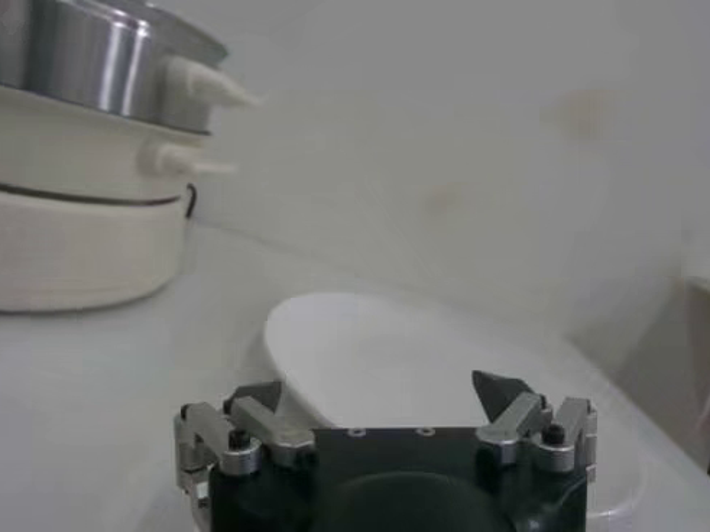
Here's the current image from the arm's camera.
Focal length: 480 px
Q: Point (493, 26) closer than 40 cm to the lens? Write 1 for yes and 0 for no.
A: 0
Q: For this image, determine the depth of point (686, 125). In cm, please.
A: 66.9 cm or so.
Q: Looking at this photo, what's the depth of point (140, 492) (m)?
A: Depth: 0.226 m.
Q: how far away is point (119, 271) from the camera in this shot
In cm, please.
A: Estimated at 36.8 cm.
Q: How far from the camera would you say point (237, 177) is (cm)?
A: About 71.5 cm from the camera.
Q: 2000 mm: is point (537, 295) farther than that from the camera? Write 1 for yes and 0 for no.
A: 0
